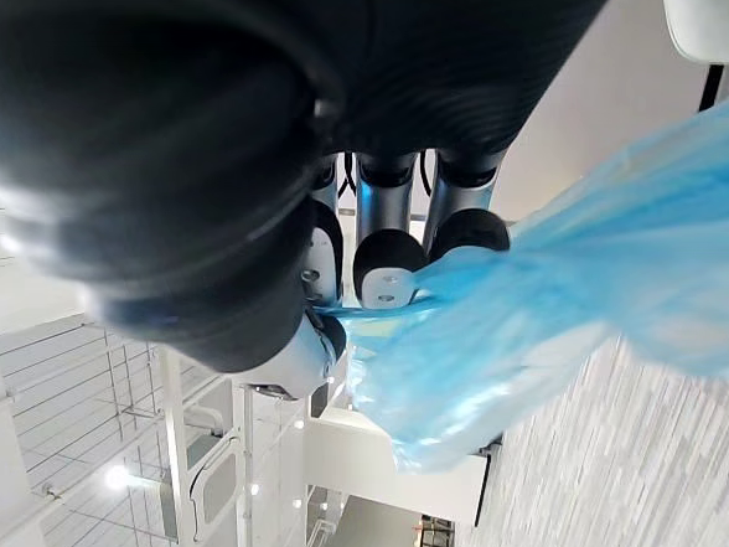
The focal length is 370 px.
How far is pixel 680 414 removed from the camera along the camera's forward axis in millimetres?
1245

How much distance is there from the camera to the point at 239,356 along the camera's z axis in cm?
7.6

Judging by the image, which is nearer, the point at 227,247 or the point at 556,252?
the point at 227,247

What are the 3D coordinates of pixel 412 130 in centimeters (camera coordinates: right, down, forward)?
(0.9, -2.6, 7.1)

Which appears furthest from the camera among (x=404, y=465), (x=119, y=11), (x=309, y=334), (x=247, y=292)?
(x=404, y=465)

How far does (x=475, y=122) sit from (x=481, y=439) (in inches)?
4.29

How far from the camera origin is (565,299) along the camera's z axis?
10.9 centimetres

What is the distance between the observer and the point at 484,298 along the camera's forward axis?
112 mm

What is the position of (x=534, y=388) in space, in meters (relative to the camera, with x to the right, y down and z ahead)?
(0.053, 0.036, 0.117)

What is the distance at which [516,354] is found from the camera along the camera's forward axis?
11.5cm

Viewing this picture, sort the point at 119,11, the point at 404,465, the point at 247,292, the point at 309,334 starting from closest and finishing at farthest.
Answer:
1. the point at 119,11
2. the point at 247,292
3. the point at 309,334
4. the point at 404,465

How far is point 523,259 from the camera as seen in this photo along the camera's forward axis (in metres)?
0.110

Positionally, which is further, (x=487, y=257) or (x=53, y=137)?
(x=487, y=257)

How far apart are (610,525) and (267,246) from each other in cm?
205.1

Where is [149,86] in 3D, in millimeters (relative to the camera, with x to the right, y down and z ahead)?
(-23, -20, 40)

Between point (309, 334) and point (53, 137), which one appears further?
point (309, 334)

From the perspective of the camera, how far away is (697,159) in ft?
0.351

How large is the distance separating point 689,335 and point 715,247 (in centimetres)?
2.0

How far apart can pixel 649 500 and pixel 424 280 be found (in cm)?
173.5

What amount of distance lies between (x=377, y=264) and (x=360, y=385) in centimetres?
6.1

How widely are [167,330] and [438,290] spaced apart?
7.4 cm

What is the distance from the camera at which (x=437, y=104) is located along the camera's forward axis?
66mm

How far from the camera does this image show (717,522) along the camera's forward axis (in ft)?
3.243
